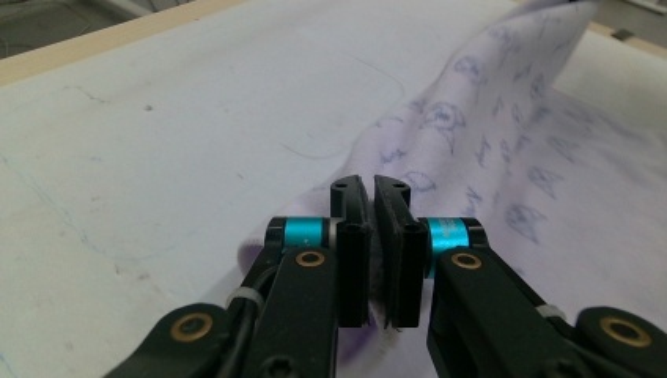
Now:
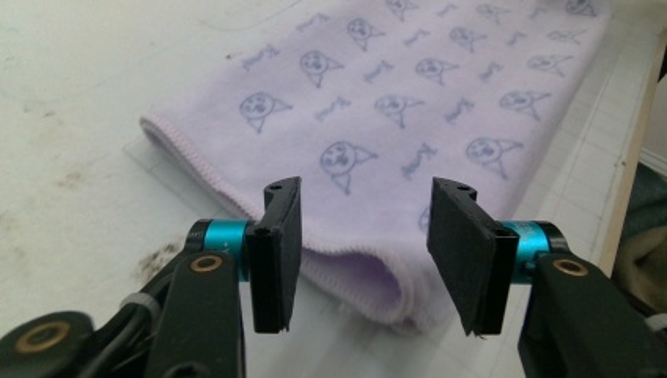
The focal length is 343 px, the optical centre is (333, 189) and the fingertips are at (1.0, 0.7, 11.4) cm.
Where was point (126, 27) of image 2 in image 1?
[210, 154]
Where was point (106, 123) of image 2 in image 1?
[205, 289]
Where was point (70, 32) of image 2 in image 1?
[154, 160]
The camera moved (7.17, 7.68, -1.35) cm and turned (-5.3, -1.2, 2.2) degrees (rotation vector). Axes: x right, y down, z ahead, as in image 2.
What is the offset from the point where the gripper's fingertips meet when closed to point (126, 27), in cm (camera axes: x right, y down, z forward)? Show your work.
Same point in image 1: (210, 154)
Lens distortion: small
Corrected for the turn = (210, 154) rotated by (5.3, 1.2, -2.2) degrees = (215, 127)
Parallax in y = 127 − 27 = 100 px
Pixels from centre = 127 − 189 = -62 px
Depth = (focal length × move down − pixels from centre × move ahead) ÷ parallax = (343 × 7.68 − (-62) × (-1.35)) ÷ 100 = (2634.24 − 83.7) ÷ 100 = 2550.54 ÷ 100 = 25.5 cm
Right of the camera ≈ -15.6 cm
Down from the camera ≈ -12.2 cm
Offset = (right, down, depth) − fingertips = (-15.6, -12.2, 25.5) − (1.0, 0.7, 11.4) = (-16.6, -12.9, 14.1) cm
Between the fingers? no
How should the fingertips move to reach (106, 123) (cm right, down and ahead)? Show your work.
Same point in image 1: (205, 289)
Lens distortion: small
Corrected for the turn = (205, 289) rotated by (5.3, 1.2, -2.2) degrees = (219, 259)
Parallax in y = 259 − 123 = 136 px
Pixels from centre = 259 − 189 = 70 px
Depth = (focal length × move down − pixels from centre × move ahead) ÷ parallax = (343 × 7.68 − 70 × (-1.35)) ÷ 136 = (2634.24 − (-94.5)) ÷ 136 = 2728.74 ÷ 136 = 20.1 cm
Right of the camera ≈ -13.5 cm
Down from the camera ≈ -3.9 cm
Offset = (right, down, depth) − fingertips = (-13.5, -3.9, 20.1) − (1.0, 0.7, 11.4) = (-14.5, -4.6, 8.7) cm
Between the fingers? no
